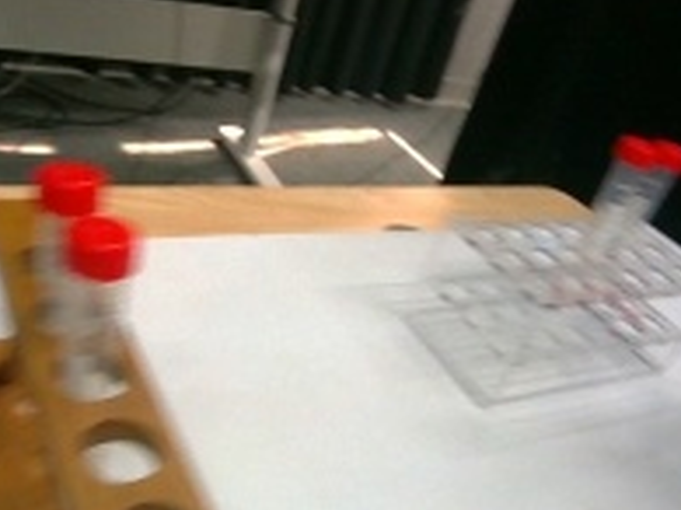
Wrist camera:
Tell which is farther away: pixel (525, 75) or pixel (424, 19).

pixel (424, 19)

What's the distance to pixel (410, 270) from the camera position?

0.51 metres

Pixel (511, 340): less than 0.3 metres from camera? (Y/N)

N

